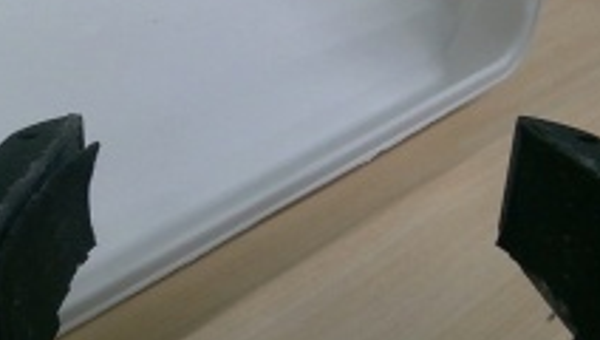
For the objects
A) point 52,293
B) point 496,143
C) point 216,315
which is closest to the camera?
point 52,293

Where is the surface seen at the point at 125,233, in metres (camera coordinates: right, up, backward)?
(-0.052, -0.019, -0.180)

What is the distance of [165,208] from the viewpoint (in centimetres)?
18.9

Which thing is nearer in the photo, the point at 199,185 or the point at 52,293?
the point at 52,293

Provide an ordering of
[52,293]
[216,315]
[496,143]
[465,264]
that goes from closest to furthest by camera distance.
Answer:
[52,293], [216,315], [465,264], [496,143]

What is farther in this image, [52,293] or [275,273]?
[275,273]

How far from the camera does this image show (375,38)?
0.251m

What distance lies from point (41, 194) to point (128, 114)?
13.8 cm

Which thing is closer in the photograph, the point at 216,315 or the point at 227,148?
the point at 216,315

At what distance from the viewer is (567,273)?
89 mm

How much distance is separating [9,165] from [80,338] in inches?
3.70

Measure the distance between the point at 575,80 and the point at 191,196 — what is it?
0.533 feet

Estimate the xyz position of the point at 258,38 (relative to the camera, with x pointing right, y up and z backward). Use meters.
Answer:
(-0.017, 0.053, -0.243)

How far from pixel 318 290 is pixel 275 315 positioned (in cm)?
1.5

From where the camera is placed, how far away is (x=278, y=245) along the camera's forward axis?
18.7 centimetres

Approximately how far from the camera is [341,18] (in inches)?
10.11

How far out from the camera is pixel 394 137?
19.9 centimetres

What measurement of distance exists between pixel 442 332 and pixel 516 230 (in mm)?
87

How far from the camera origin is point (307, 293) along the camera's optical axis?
0.179 metres

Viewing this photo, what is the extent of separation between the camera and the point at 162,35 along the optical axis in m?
0.237

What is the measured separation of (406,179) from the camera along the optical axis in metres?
0.209

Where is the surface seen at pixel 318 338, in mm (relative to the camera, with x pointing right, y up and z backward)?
(4, -45, -171)

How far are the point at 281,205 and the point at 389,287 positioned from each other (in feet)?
0.129
